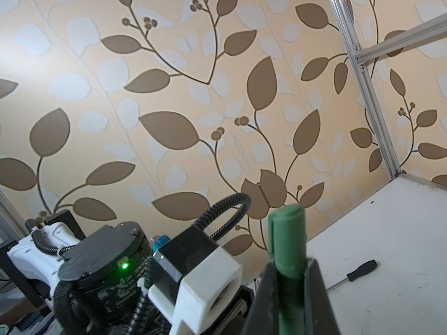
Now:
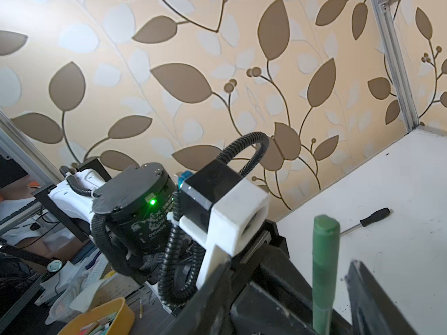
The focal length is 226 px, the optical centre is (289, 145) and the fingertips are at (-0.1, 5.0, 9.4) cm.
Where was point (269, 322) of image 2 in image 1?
out of view
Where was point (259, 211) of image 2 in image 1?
[230, 283]
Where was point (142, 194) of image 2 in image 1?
[114, 258]
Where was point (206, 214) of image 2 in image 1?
[175, 286]
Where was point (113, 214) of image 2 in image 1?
[80, 280]
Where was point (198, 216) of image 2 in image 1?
[167, 287]
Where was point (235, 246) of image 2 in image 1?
[201, 323]
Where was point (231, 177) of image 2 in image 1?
[205, 246]
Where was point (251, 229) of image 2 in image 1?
[223, 302]
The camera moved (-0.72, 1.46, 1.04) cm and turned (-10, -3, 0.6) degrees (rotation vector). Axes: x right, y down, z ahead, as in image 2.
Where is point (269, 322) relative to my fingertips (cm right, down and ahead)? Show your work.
Match in image 1: out of view, so can't triangulate
Depth by eye ~ 14.6 cm
Right of the camera ~ -1.3 cm
Down from the camera ~ 10.8 cm
From the fingertips = (right, down, depth) - fingertips = (-1.3, 10.8, 14.6) - (-0.1, 5.0, 9.4) = (-1.2, 5.8, 5.2) cm
Would closing now pinch that exact spot? no
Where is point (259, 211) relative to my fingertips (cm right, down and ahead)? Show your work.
Match in image 1: (230, 283)
Lens distortion: small, but non-square pixels can throw off triangulation
Depth by eye ~ 14.1 cm
Right of the camera ~ -1.9 cm
Down from the camera ~ 3.9 cm
From the fingertips = (right, down, depth) - fingertips = (-1.9, 3.9, 14.1) - (-0.1, 5.0, 9.4) = (-1.8, -1.1, 4.7) cm
Would closing now pinch that exact spot? no
